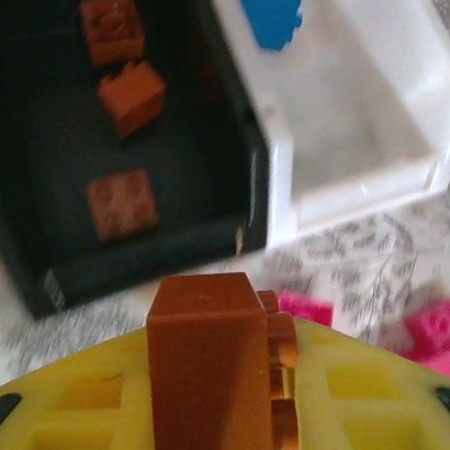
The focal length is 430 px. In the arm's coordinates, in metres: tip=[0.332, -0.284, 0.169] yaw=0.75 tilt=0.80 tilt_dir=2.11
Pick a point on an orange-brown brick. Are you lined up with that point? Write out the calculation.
Orange-brown brick: at (205, 333)
Spot straight below the gripper: (227, 343)
Error right in the picture ≈ -0.009 m
Error up in the picture ≈ 0.003 m
Picture right, in the arm's axes = (cos(yaw), sin(yaw)) = (cos(0.75), sin(0.75)) = (0.732, 0.682)
Picture up, in the arm's axes = (-sin(yaw), cos(yaw)) = (-0.682, 0.732)
Move = error right * picture right + error up * picture up = -0.009 * (0.732, 0.682) + 0.003 * (-0.682, 0.732) = (-0.009, -0.004) m
Target = tip + move = (0.332, -0.284) + (-0.009, -0.004) = (0.323, -0.288) m
Distance to move = sqrt((-0.009)^2 + (-0.004)^2) = 0.010 m
Lined up (within 0.02 m)? 0.010 < 0.02, so yes
